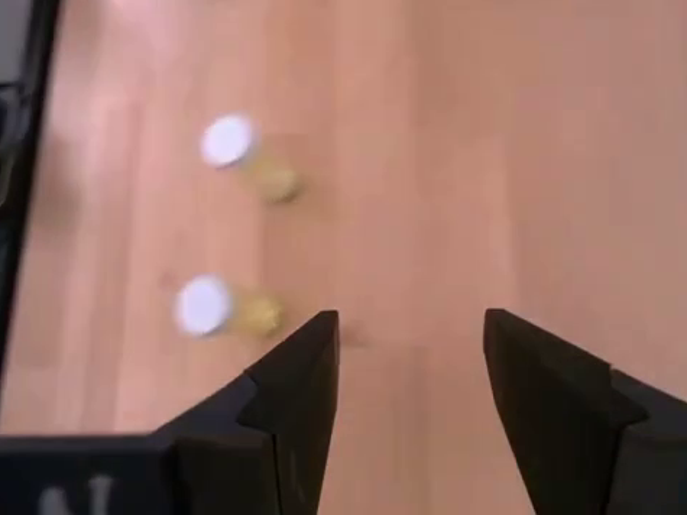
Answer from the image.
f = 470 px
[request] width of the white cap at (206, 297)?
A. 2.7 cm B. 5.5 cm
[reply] A
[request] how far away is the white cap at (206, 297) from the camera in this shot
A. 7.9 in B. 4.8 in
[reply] A
